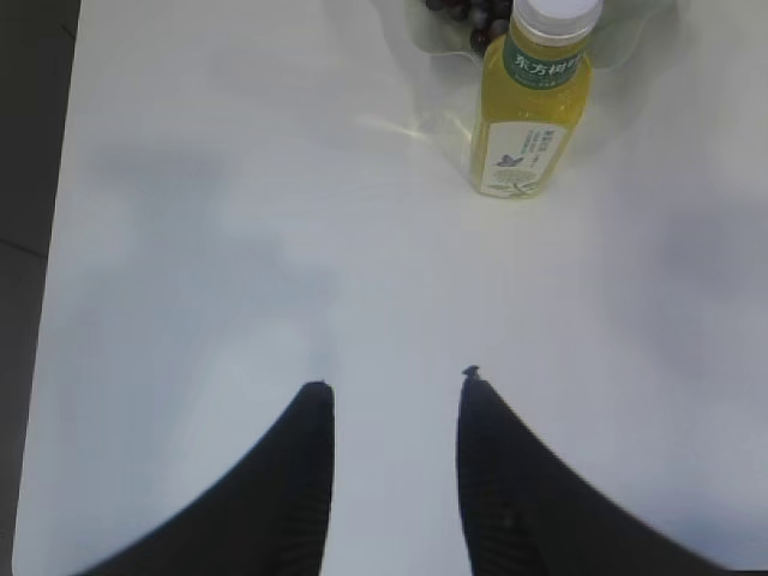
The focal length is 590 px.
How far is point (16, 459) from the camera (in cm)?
44.1
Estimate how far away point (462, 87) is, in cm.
48.7
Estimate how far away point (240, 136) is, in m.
0.49
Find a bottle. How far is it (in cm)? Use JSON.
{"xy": [537, 72], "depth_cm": 30.8}
